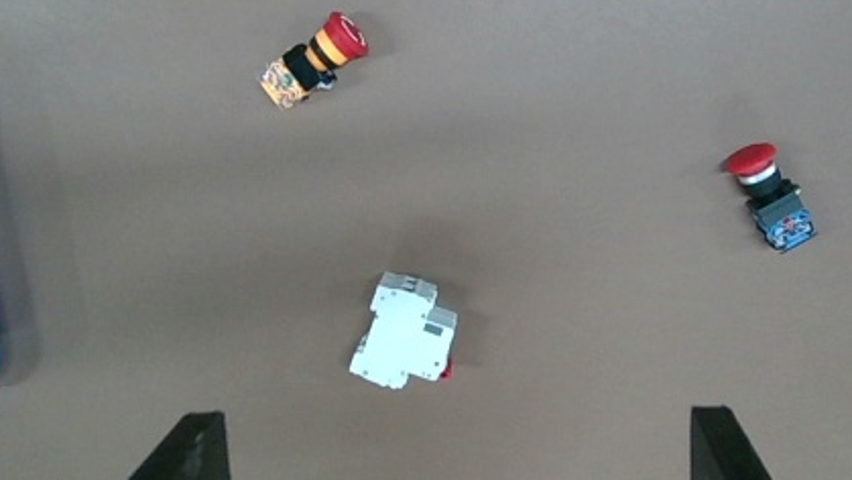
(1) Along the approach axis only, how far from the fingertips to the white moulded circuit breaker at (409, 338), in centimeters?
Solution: 41.2
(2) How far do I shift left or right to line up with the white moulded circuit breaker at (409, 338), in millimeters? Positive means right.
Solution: -61
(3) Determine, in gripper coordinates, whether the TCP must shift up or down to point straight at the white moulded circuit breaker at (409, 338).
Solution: down
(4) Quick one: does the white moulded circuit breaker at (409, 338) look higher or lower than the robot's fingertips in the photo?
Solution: higher
